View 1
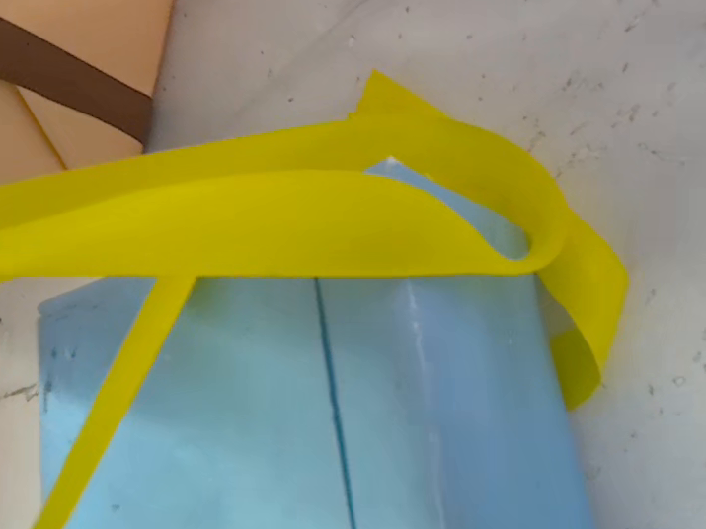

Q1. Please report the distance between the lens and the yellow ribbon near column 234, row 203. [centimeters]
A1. 11.8 centimeters

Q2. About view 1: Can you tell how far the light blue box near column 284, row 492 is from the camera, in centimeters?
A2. 14.3 centimeters

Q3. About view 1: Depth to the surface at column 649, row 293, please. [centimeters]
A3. 18.0 centimeters

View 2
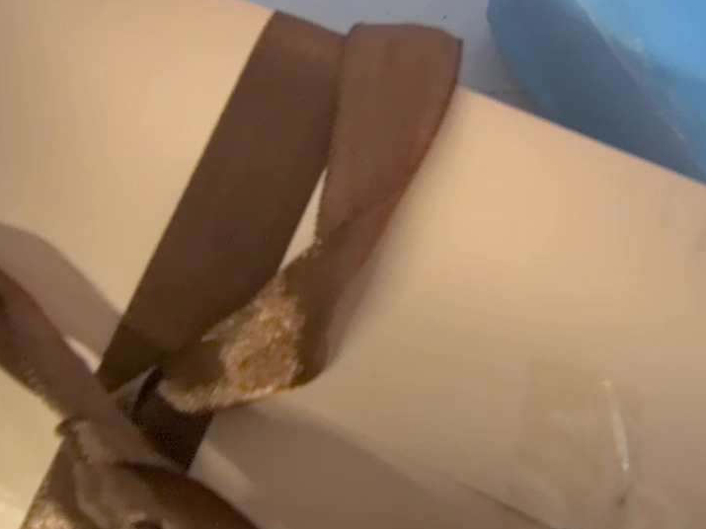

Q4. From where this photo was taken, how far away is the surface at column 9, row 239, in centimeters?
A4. 11.4 centimeters

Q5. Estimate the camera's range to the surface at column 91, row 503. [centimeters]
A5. 10.6 centimeters

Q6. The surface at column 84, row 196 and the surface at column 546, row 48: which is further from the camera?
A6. The surface at column 546, row 48

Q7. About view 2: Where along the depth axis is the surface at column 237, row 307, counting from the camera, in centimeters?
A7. 10.8 centimeters

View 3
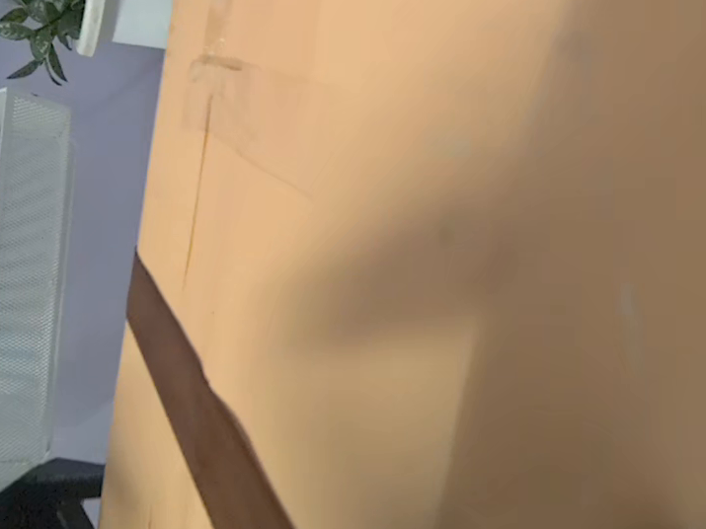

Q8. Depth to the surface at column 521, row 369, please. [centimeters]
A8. 7.9 centimeters

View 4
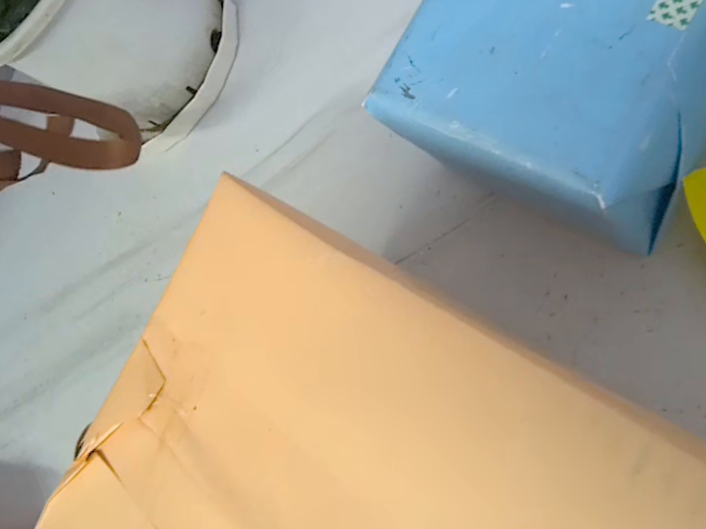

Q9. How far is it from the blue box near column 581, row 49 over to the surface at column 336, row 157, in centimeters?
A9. 19.9 centimeters

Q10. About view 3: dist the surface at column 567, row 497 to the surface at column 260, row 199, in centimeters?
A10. 7.4 centimeters

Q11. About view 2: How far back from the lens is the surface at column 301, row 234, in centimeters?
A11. 10.9 centimeters

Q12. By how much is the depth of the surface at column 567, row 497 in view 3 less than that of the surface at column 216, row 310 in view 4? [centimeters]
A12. 17.7 centimeters

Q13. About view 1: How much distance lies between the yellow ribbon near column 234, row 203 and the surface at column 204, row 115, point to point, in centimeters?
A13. 18.7 centimeters

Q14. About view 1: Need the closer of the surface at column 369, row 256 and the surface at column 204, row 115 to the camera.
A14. The surface at column 369, row 256

